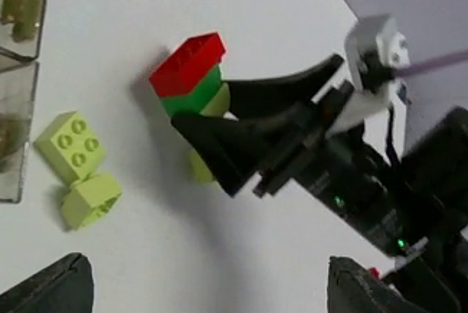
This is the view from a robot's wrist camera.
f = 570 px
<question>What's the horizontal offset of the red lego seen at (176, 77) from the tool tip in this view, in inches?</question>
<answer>1.4 inches left, approximately.</answer>
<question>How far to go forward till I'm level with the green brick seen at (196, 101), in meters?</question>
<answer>0.263 meters from the fingertips.</answer>
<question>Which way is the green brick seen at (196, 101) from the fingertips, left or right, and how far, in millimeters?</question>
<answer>It's 22 millimeters left.</answer>
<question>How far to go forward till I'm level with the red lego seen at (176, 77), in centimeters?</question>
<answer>About 26.3 centimeters.</answer>
